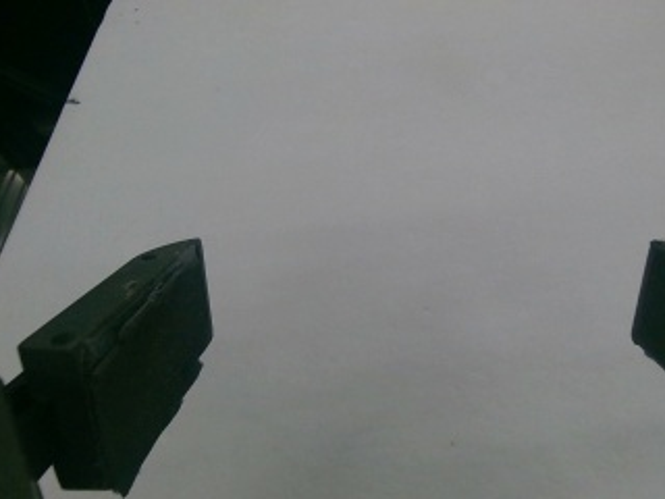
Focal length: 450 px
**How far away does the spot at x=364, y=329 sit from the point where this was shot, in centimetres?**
15.2 cm

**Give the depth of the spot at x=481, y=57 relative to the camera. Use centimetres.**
24.5 cm

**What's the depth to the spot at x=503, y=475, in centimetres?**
11.9 cm

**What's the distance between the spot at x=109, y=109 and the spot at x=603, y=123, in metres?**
0.249 m

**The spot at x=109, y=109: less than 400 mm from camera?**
Yes

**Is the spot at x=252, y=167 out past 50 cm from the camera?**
No

